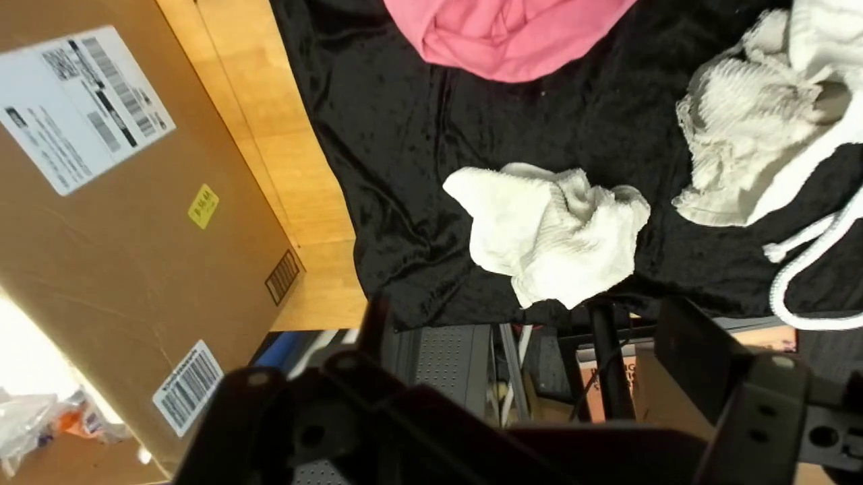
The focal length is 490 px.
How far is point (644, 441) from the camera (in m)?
0.09
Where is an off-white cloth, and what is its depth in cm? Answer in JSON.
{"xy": [735, 128], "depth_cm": 42.2}
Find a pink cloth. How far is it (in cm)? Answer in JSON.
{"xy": [512, 34], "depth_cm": 45.3}
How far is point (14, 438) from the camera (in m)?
0.56
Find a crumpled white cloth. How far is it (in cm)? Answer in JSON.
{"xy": [556, 230], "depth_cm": 51.5}
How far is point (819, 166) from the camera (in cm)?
49.7
